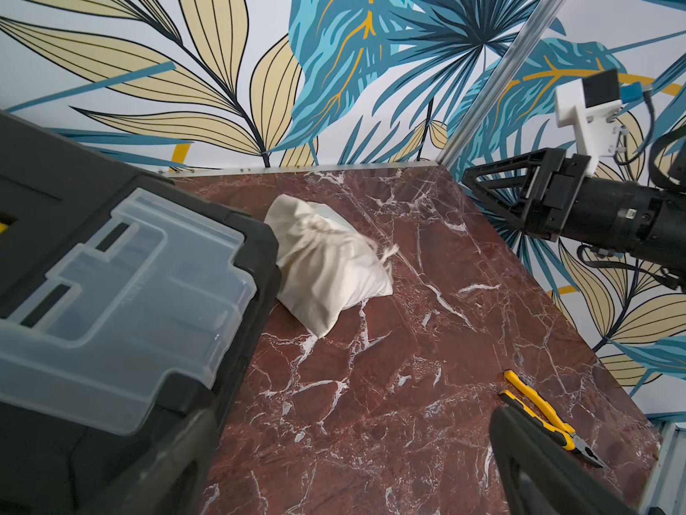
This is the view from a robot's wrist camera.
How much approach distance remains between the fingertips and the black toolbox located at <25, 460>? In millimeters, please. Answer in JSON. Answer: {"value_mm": 10}
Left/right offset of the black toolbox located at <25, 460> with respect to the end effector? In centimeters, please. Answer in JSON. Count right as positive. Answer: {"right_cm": -13.8}
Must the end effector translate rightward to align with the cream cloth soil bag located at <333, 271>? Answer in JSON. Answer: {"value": false}
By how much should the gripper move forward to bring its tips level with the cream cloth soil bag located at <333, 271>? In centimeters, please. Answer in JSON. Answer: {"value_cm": 24.5}
